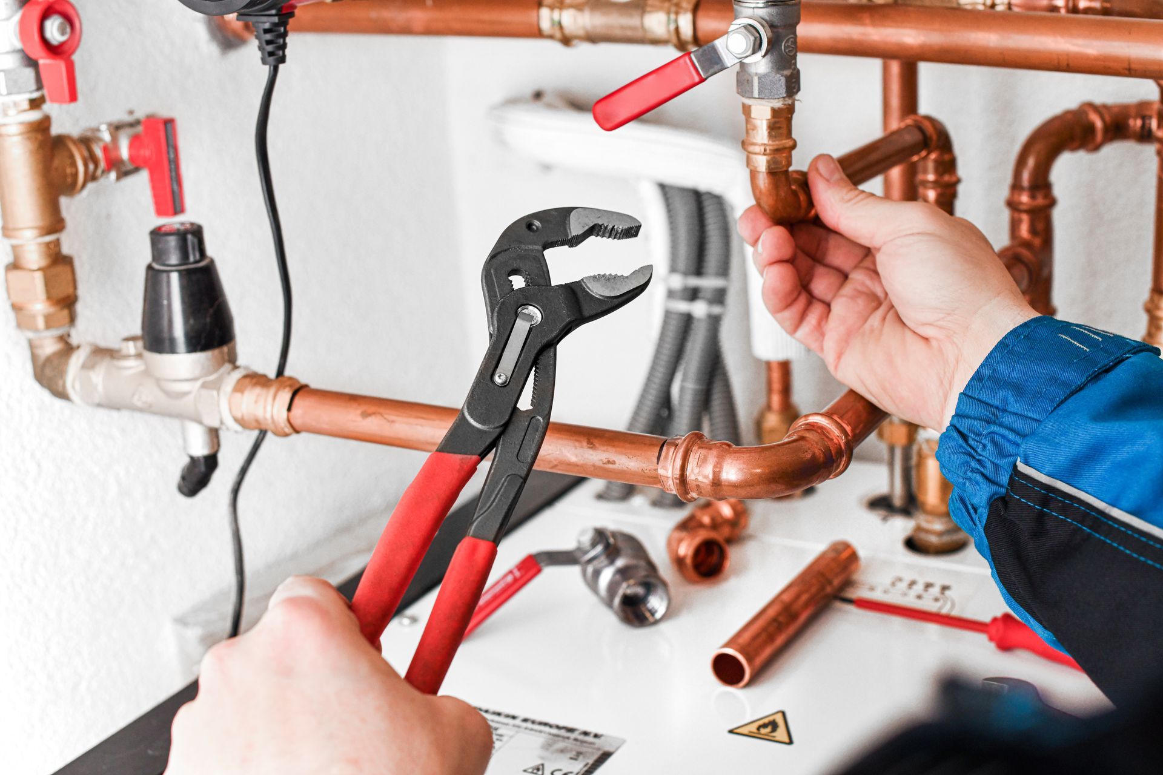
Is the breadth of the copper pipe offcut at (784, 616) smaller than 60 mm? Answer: Yes.
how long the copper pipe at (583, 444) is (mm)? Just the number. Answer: 309
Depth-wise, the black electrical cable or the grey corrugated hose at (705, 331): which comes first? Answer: black electrical cable
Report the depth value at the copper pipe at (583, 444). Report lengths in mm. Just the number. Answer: 892
